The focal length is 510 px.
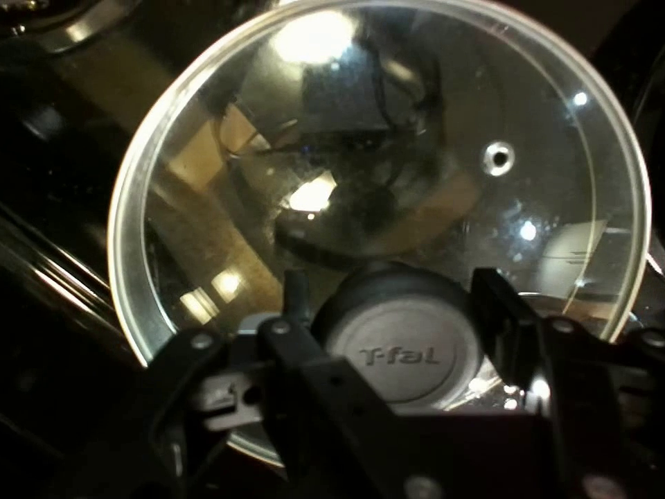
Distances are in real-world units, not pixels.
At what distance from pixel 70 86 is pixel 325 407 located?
25.8cm

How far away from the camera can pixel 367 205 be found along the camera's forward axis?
0.221 metres

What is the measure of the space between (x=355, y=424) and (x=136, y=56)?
0.246m

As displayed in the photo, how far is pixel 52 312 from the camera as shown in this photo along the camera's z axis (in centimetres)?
30.7

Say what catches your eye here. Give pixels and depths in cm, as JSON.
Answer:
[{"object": "dark knob", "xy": [405, 357], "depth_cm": 16.1}]

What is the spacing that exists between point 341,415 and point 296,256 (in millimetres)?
140

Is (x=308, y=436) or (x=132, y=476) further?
(x=308, y=436)

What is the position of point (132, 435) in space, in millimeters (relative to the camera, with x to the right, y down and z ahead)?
(-35, 32, 86)

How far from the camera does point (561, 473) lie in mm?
76

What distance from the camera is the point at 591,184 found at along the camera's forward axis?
20.8 centimetres

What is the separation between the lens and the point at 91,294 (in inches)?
12.44

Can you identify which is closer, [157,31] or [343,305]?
[343,305]

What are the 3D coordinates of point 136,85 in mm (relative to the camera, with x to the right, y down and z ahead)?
(-106, -89, 270)

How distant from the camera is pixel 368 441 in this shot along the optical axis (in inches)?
3.13

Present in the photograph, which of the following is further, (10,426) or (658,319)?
(658,319)

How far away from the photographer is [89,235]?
1.009ft

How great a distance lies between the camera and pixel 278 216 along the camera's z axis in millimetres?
223
